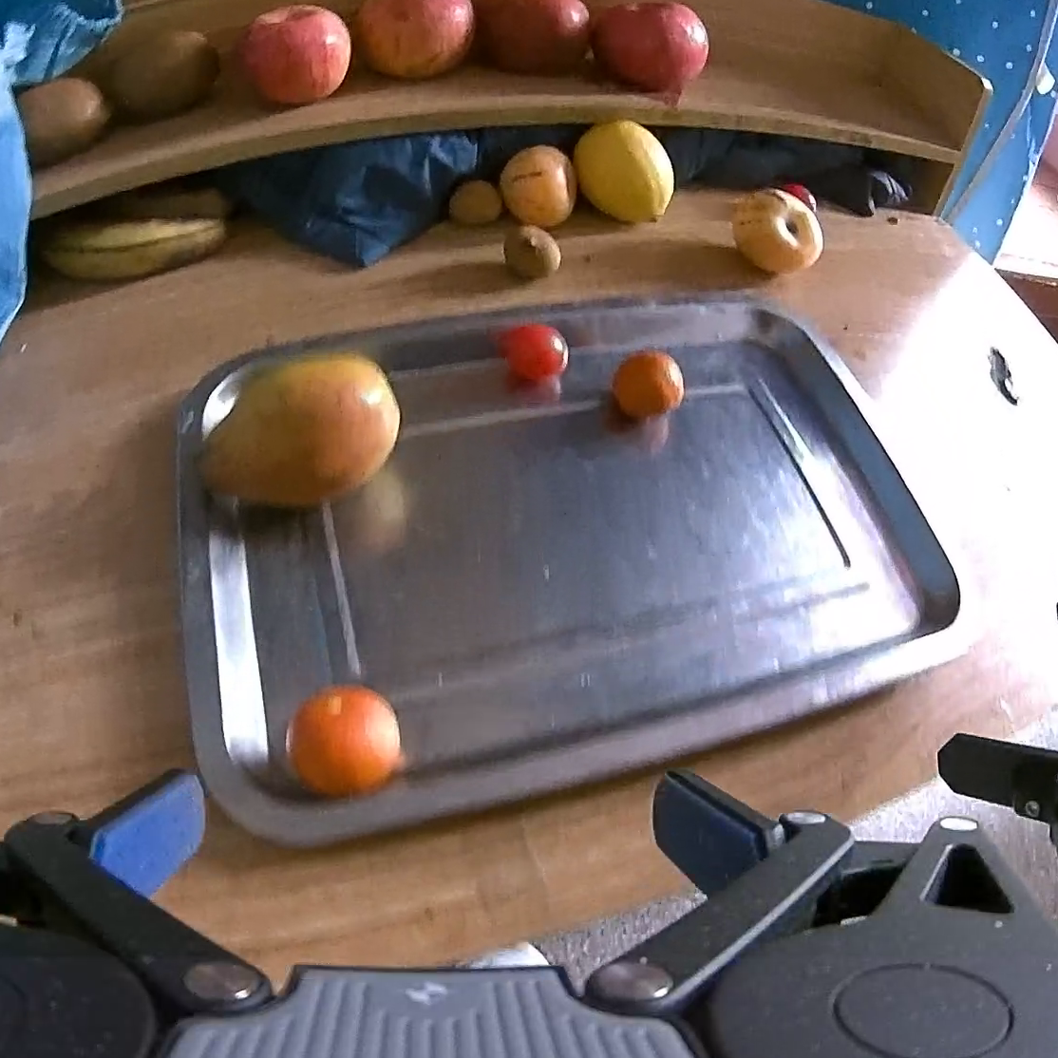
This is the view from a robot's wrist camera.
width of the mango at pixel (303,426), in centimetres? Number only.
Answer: 6.4
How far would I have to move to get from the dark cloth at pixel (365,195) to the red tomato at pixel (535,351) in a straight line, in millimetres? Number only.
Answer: 145
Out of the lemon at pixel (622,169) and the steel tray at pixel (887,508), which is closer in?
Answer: steel tray
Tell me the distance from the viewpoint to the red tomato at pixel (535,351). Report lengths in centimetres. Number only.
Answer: 27.8
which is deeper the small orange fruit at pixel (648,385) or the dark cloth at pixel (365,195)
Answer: dark cloth
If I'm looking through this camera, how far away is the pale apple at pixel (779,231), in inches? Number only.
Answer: 12.0
